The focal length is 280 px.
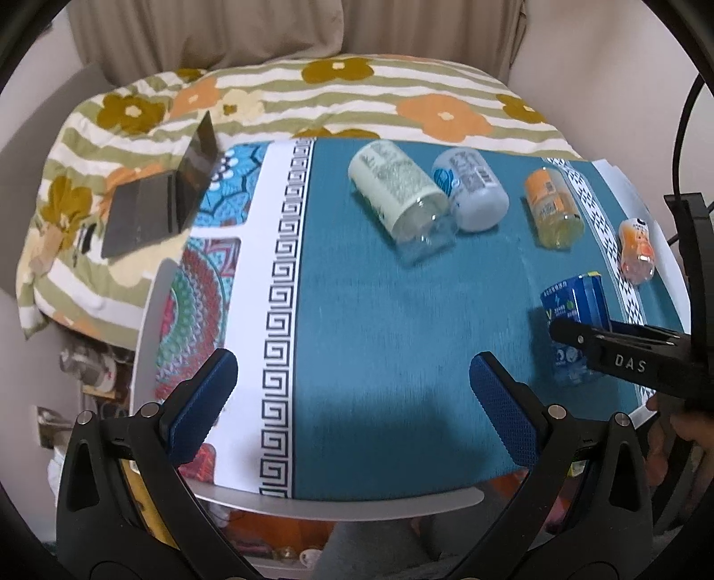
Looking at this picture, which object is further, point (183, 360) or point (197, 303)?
point (197, 303)

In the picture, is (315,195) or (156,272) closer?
(156,272)

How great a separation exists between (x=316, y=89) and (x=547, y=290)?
34.95 inches

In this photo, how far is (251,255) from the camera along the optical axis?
0.833 feet

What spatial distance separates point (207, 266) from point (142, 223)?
1.447 ft

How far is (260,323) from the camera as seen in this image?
22.3 cm

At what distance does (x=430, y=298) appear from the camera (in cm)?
23.6

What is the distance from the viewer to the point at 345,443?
0.586 feet

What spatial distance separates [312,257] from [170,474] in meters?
0.223

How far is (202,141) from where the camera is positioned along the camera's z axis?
55.6 centimetres

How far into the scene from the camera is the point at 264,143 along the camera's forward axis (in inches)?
13.33

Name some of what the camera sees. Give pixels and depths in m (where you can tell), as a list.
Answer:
- round white table (339,507): 0.147 m
- black cable (683,116)
- open laptop (165,201): 0.554 m
- teal tablecloth (379,321): 0.226 m
- floral striped bed cover (357,94): 0.732 m

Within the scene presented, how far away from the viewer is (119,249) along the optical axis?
1.454ft

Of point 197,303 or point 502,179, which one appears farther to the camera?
point 502,179

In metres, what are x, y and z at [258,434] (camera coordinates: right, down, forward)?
(-0.075, 0.126, 0.179)

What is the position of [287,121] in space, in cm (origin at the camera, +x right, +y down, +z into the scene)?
(-19.2, -43.5, 68.4)

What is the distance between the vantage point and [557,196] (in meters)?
0.230

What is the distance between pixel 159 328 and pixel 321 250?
17.1 cm
